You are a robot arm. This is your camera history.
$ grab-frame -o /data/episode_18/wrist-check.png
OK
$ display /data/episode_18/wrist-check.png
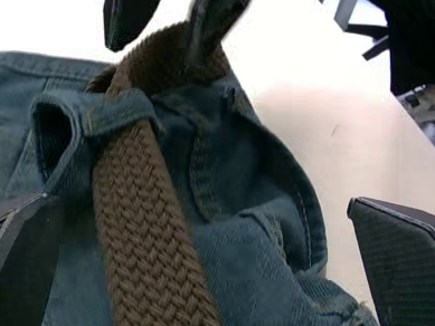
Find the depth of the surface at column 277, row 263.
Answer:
16.0 cm
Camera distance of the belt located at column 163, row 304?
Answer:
13.1 cm
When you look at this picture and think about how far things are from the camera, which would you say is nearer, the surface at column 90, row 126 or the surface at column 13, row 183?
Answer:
the surface at column 90, row 126
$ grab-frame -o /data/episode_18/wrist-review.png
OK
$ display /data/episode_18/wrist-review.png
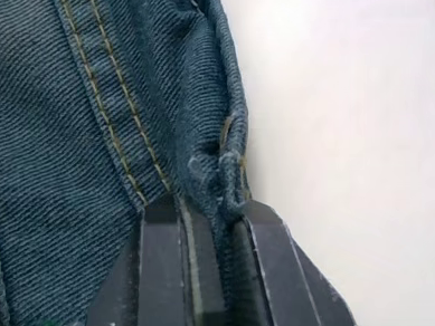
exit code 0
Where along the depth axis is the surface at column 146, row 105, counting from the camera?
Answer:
11.1 cm
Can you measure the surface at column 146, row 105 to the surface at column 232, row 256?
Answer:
5.2 cm
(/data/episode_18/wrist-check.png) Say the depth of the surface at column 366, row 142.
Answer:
33.7 cm
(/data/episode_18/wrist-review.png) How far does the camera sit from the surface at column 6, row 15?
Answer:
11.7 cm
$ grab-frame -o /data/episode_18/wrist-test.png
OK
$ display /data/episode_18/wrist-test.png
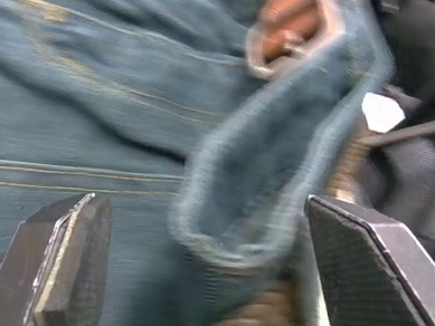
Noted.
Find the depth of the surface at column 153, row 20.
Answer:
23.0 cm
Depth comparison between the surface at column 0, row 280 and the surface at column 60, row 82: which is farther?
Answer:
the surface at column 60, row 82
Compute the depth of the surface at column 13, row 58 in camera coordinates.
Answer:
18.3 cm
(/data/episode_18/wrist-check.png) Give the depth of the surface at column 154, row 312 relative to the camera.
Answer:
12.9 cm
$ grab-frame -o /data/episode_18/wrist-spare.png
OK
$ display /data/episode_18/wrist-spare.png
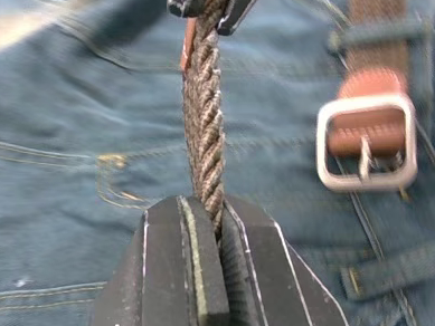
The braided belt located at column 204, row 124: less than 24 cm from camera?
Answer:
yes
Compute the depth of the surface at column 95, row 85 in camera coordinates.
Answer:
31.8 cm
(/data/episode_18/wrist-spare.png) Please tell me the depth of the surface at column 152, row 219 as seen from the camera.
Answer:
7.6 cm
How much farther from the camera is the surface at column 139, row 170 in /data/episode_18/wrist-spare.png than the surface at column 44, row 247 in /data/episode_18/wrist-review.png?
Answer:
17.8 cm
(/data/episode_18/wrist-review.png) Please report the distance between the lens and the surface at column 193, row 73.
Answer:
10.8 cm
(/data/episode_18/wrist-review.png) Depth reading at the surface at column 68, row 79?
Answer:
11.2 cm
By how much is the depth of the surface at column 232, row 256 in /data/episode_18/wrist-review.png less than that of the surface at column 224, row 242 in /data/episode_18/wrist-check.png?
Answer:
9.7 cm
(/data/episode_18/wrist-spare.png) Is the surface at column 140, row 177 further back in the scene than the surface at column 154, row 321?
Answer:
yes
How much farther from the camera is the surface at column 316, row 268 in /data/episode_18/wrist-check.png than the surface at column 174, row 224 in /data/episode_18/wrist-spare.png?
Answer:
13.8 cm
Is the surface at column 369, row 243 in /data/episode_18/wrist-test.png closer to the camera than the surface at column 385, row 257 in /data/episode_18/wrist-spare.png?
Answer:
yes
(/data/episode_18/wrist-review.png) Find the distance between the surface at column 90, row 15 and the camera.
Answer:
12.0 cm
